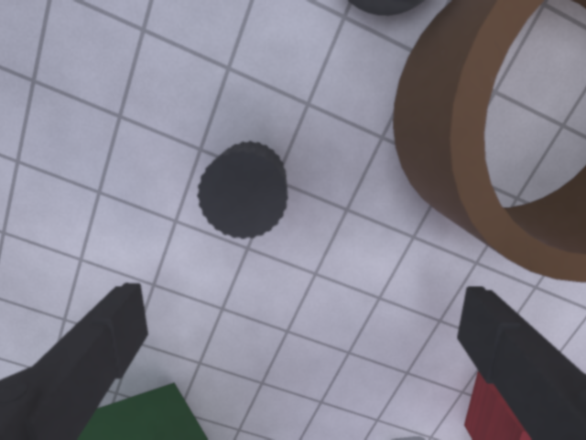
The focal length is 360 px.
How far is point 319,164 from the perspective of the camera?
0.139 meters

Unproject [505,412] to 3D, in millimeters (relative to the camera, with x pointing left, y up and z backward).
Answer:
(-89, -80, -150)

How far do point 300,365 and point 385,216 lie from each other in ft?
0.262

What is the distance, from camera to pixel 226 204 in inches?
4.37

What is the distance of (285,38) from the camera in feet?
0.409

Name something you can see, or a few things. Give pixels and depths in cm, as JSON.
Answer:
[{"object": "cap", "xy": [244, 191], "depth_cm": 11.0}]

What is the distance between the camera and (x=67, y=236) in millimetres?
144

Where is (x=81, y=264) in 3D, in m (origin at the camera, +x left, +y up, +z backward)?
(0.088, -0.018, -0.148)

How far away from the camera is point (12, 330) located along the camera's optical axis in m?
0.157

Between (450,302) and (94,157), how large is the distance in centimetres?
15.9

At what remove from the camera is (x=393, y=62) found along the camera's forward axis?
0.128 metres

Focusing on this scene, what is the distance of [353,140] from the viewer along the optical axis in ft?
0.447

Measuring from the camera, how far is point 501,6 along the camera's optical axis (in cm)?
8.1

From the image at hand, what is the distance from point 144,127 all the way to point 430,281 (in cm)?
13.2

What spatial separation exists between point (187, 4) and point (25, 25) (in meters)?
0.056
